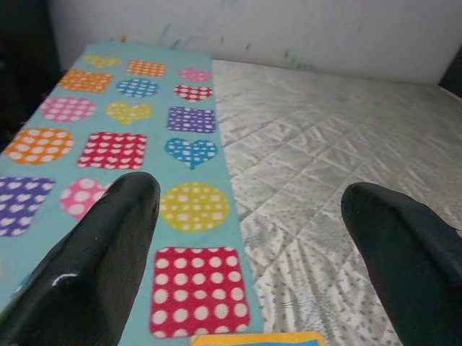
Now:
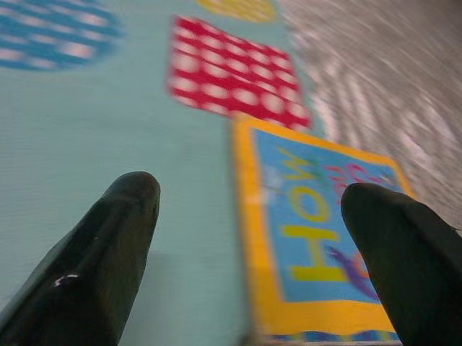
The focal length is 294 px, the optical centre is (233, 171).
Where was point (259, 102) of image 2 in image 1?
[211, 314]
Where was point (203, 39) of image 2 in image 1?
[174, 263]
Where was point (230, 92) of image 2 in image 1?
[191, 312]
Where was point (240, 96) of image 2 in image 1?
[198, 313]
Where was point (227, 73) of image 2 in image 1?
[189, 293]
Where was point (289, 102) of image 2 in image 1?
[235, 303]
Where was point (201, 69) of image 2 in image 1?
[171, 296]
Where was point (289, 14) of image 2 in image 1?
[243, 197]
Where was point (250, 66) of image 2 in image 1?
[207, 276]
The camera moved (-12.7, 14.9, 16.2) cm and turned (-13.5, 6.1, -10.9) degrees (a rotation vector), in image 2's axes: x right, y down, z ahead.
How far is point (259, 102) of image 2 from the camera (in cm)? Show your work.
Same point in image 1: (211, 314)
Lens distortion: small
Corrected for the turn = (211, 314) rotated by (13.5, -6.1, 10.9) degrees = (163, 229)
Parallax in y = 229 - 102 = 127 px
Pixels from centre = 229 - 171 = 58 px
Depth = (focal length * move down - pixels from centre * move ahead) / parallax = (294 * 14.9 - 58 * 16.2) / 127 = (4380.6 - 939.6) / 127 = 3441 / 127 = 27.1 cm
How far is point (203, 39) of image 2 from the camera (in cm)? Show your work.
Same point in image 1: (174, 263)
Lens distortion: small
Corrected for the turn = (174, 263) rotated by (13.5, -6.1, 10.9) degrees = (134, 177)
Parallax in y = 177 - 39 = 138 px
Pixels from centre = 177 - 171 = 6 px
Depth = (focal length * move down - pixels from centre * move ahead) / parallax = (294 * 14.9 - 6 * 16.2) / 138 = (4380.6 - 97.2) / 138 = 4283.4 / 138 = 31.0 cm
